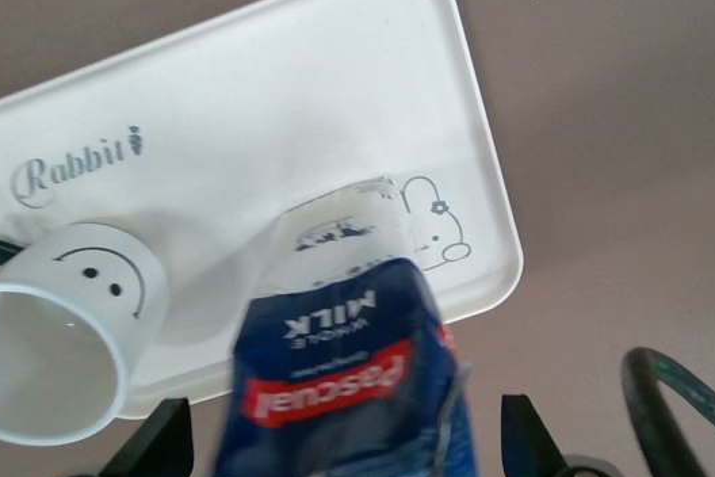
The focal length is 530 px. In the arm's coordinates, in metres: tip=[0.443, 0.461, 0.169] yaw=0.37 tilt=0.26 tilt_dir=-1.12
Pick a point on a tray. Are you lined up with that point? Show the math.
Tray: at (283, 90)
Going straight down, the gripper lands at: (354, 213)
Offset right in the image ≈ -0.037 m
Offset up in the image ≈ 0.074 m
Image right, in the arm's axes = (cos(yaw), sin(yaw)) = (cos(0.37), sin(0.37)) = (0.932, 0.362)
Image up, in the arm's axes = (-sin(yaw), cos(yaw)) = (-0.362, 0.932)
Move = offset right × image right + offset up × image up = -0.037 × (0.932, 0.362) + 0.074 × (-0.362, 0.932) = (-0.061, 0.056) m
Goal = tip + move = (0.443, 0.461) + (-0.061, 0.056) = (0.382, 0.517) m
Distance to move = √((-0.061)² + 0.056²) = 0.083 m
Lined up (within 0.02 m)? 0.083 ≥ 0.02, so no
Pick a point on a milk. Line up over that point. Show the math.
Milk: at (337, 389)
Going straight down, the gripper lands at: (354, 213)
Offset right in the image ≈ -0.001 m
Offset up in the image ≈ 0.017 m, after correcting for the viewing angle (in raw pixels, the point is below the landing spot)
Image right, in the arm's axes = (cos(yaw), sin(yaw)) = (cos(0.37), sin(0.37)) = (0.932, 0.362)
Image up, in the arm's axes = (-sin(yaw), cos(yaw)) = (-0.362, 0.932)
Move = offset right × image right + offset up × image up = -0.001 × (0.932, 0.362) + 0.017 × (-0.362, 0.932) = (-0.007, 0.015) m
Goal = tip + move = (0.443, 0.461) + (-0.007, 0.015) = (0.436, 0.476) m
Distance to move = √((-0.007)² + 0.015²) = 0.017 m
Lined up before moving (within 0.02 m)? 0.017 < 0.02, so yes
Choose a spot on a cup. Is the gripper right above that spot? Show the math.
Cup: at (39, 347)
Going straight down, the gripper lands at: (354, 213)
Offset right in the image ≈ -0.173 m
Offset up in the image ≈ -0.055 m
Image right, in the arm's axes = (cos(yaw), sin(yaw)) = (cos(0.37), sin(0.37)) = (0.932, 0.362)
Image up, in the arm's axes = (-sin(yaw), cos(yaw)) = (-0.362, 0.932)
Move = offset right × image right + offset up × image up = -0.173 × (0.932, 0.362) + (-0.055) × (-0.362, 0.932) = (-0.141, -0.114) m
Goal = tip + move = (0.443, 0.461) + (-0.141, -0.114) = (0.302, 0.347) m
Distance to move = √((-0.141)² + (-0.114)²) = 0.181 m
Lined up (within 0.02 m)? 0.181 ≥ 0.02, so no
